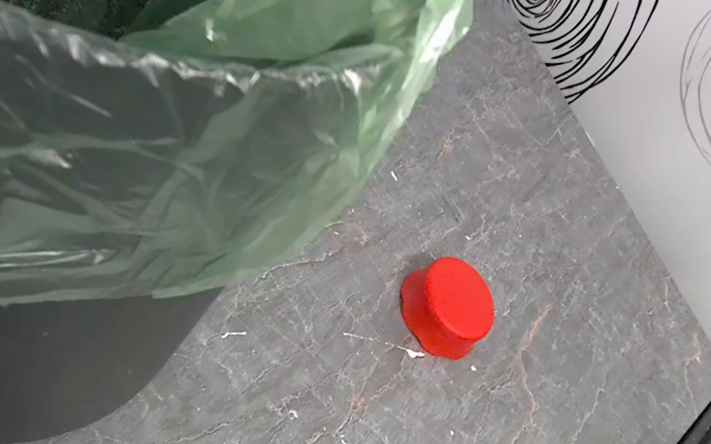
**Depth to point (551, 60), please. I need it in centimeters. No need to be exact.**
81 cm.

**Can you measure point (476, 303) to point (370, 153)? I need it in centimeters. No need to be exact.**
32 cm.

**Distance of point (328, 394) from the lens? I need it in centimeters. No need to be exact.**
37 cm.

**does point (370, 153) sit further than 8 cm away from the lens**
Yes.

